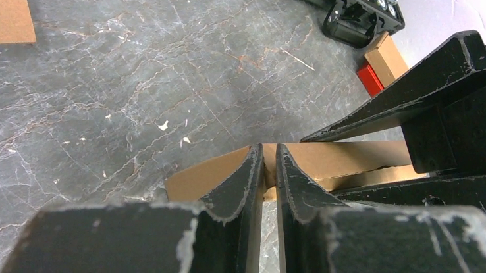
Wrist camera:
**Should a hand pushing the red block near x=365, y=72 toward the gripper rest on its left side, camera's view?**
no

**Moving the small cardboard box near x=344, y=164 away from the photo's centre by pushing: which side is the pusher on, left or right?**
left

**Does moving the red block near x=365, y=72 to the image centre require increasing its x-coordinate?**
no

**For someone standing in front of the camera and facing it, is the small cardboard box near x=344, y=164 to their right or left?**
left

